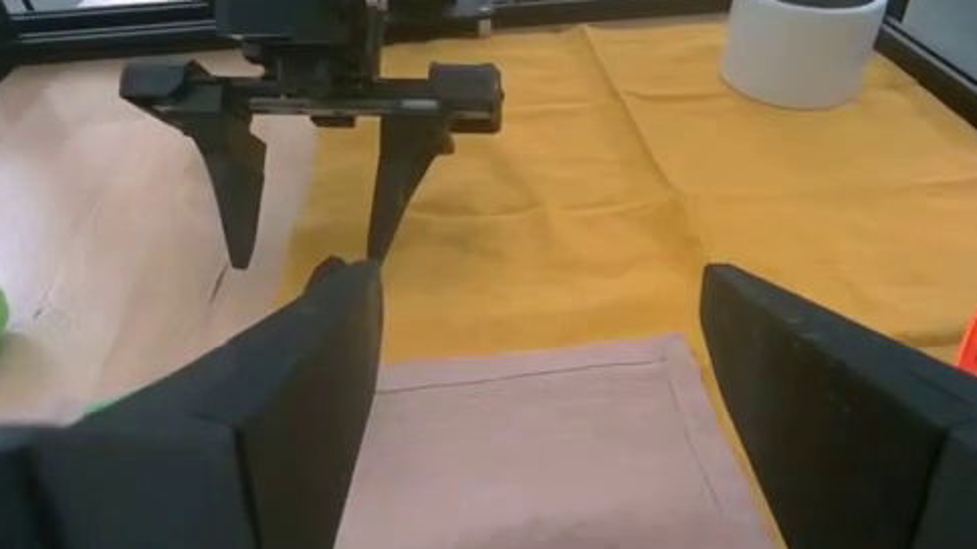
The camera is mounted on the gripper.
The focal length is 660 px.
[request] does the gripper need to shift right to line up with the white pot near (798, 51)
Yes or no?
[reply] yes
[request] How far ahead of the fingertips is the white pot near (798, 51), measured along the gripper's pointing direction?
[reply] About 345 millimeters, forward only.
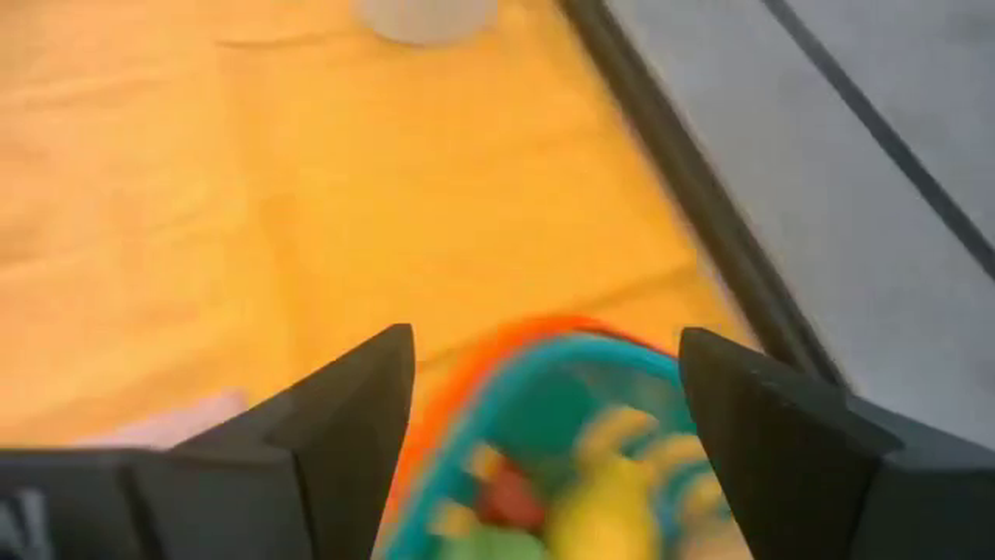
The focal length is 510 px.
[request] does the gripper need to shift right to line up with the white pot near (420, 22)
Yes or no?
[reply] no
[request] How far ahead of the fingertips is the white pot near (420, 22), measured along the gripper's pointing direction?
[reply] About 253 millimeters, forward only.
